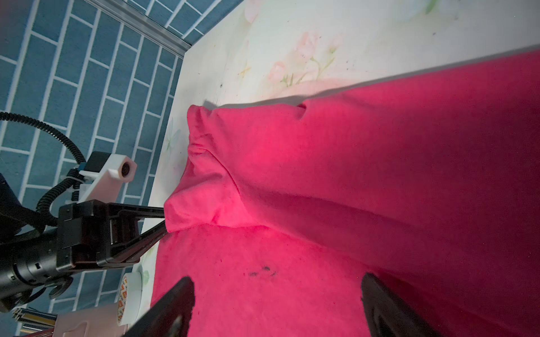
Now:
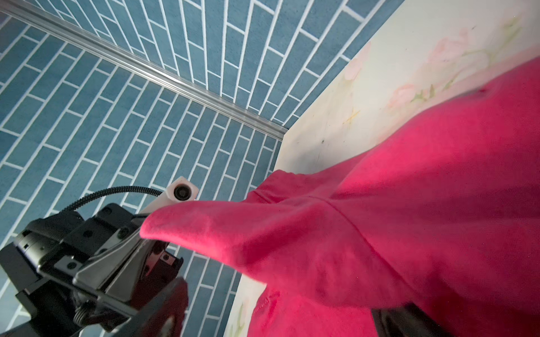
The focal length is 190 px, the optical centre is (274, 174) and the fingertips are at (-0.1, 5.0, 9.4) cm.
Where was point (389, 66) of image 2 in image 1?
[275, 32]
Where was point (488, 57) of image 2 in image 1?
[318, 71]
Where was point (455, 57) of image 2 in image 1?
[307, 58]
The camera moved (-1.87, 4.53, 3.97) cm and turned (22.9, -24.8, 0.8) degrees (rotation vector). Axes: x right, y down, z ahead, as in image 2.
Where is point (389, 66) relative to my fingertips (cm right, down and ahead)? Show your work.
Same point in image 1: (275, 32)
Lens distortion: small
Without the rotation = (275, 32) rotated by (-22.9, 24.8, -0.8) degrees = (354, 120)
Shift in y = 120 - 66 = 54 px
Pixels from centre = 120 - 174 = -54 px
Depth = (focal length * move down - pixels from centre * move ahead) / shift = (190 * 4.53 - (-54) * 3.97) / 54 = (860.7 - (-214.38)) / 54 = 1075.08 / 54 = 19.9 cm
Right of the camera: about 12.0 cm
Down from the camera: about -10.6 cm
Offset = (right, down, depth) - fingertips = (12.0, -10.6, 19.9) - (-0.1, 5.0, 9.4) = (12.1, -15.6, 10.5) cm
Is that point where the fingertips would close? no
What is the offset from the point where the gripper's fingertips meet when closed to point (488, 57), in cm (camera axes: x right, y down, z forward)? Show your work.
Same point in image 1: (318, 71)
Lens distortion: small
Without the rotation = (318, 71) rotated by (-22.9, 24.8, -0.8) degrees = (407, 144)
Shift in y = 144 - 57 = 87 px
Pixels from centre = 144 - 174 = -30 px
Depth = (focal length * move down - pixels from centre * move ahead) / shift = (190 * 4.53 - (-30) * 3.97) / 87 = (860.7 - (-119.1)) / 87 = 979.8 / 87 = 11.3 cm
Right of the camera: about 12.8 cm
Down from the camera: about -6.6 cm
Offset = (right, down, depth) - fingertips = (12.8, -6.6, 11.3) - (-0.1, 5.0, 9.4) = (12.9, -11.6, 1.9) cm
Is that point where the fingertips would close? no
